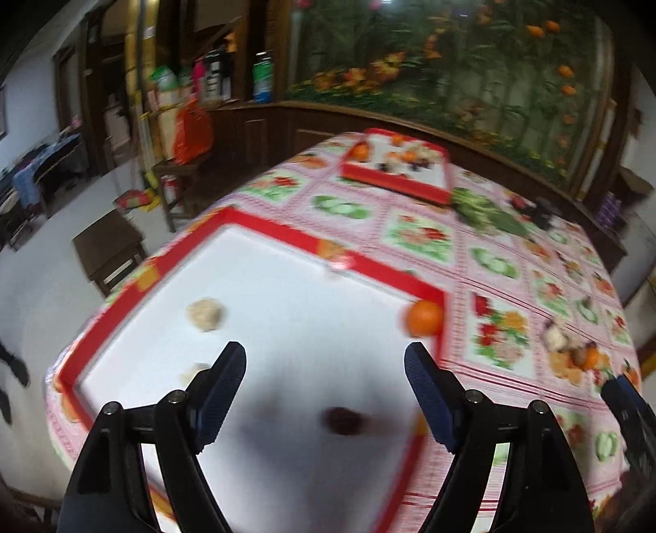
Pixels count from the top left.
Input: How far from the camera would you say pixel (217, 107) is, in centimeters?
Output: ~102.1 centimetres
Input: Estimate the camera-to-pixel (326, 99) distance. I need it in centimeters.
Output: ~103.0 centimetres
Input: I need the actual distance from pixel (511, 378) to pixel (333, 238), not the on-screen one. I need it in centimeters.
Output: ~24.4 centimetres
